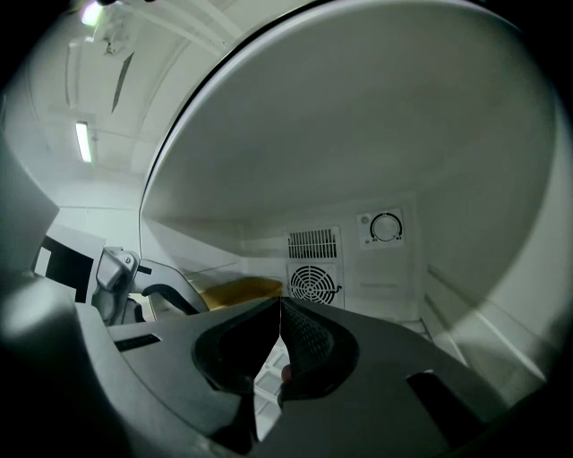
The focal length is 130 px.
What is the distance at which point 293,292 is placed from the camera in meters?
0.243

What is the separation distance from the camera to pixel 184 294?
125 mm

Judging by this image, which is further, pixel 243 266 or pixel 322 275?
pixel 243 266

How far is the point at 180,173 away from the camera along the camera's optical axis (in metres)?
0.075

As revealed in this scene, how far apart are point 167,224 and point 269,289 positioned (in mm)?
223

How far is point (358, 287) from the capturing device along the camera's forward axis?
0.187 m

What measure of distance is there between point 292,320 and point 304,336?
0.051 feet

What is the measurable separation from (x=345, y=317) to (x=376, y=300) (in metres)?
0.155

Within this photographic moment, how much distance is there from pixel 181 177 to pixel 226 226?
0.703 feet

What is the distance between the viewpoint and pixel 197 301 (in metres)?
0.133

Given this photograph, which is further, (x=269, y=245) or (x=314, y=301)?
(x=269, y=245)

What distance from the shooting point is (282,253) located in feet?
0.865

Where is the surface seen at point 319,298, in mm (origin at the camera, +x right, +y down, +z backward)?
(57, 121, -216)

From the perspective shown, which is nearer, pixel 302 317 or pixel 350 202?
pixel 302 317

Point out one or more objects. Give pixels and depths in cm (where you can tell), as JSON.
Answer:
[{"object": "container", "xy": [235, 290]}, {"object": "thermostat dial", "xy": [386, 227], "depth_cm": 16.9}]

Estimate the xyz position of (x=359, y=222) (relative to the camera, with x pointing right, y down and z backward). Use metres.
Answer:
(0.111, -0.010, -0.191)

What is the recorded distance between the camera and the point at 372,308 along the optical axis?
172 millimetres

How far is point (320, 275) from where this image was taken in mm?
218
